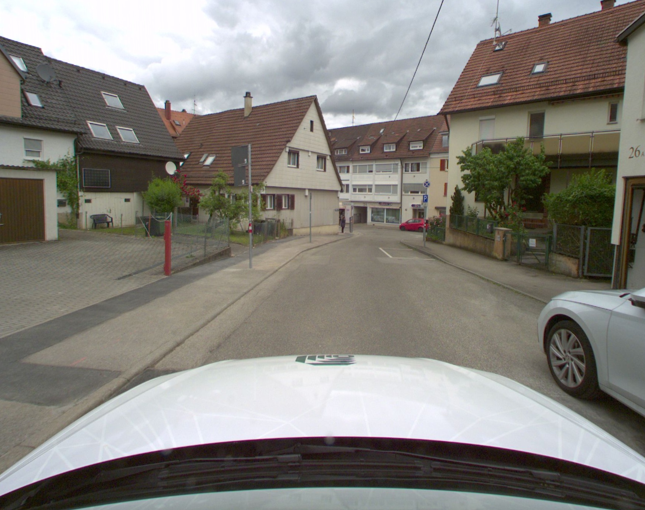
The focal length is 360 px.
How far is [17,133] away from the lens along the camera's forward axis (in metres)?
17.1

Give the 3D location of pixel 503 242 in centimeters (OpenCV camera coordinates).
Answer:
(686, -51, 1369)

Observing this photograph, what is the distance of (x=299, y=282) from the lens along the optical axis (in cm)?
888

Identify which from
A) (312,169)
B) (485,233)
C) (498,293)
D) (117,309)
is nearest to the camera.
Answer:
(117,309)

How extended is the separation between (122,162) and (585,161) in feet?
81.2

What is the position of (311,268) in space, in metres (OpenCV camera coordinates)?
(-0.36, 0.40, 11.51)

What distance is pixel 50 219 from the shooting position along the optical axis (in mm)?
12396

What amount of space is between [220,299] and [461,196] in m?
17.1

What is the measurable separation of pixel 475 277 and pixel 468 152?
8.80 m

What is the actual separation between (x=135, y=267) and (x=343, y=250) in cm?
1013

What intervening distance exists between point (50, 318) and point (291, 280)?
517 centimetres

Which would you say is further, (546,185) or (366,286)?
(546,185)

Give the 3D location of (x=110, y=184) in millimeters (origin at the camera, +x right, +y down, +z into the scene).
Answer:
(-12901, -4259, 21400)

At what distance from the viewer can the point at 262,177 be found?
22.5m

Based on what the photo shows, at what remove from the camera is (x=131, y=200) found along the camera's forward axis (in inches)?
902

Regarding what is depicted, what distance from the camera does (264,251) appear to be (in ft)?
51.0

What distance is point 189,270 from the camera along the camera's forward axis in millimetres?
9587

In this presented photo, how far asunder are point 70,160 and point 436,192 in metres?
37.0

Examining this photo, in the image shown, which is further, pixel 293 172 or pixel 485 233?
pixel 293 172

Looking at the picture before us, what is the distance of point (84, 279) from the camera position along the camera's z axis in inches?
320

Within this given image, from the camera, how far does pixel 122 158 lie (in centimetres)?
2182

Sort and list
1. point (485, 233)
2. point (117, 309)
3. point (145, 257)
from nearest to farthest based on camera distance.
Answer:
point (117, 309), point (145, 257), point (485, 233)
